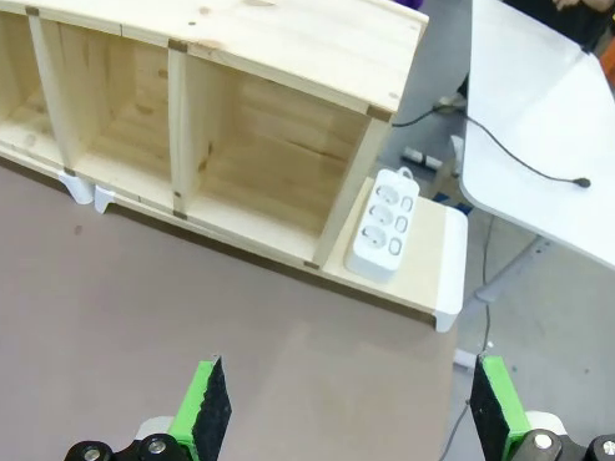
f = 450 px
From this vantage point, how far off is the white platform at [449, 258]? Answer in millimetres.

about 669 mm

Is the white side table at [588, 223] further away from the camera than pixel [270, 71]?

yes

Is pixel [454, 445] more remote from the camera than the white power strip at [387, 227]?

yes

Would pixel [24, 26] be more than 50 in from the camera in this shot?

no

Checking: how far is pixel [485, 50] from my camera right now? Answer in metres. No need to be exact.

about 1.28 m

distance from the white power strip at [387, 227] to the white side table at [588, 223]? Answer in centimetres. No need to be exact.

about 60 cm

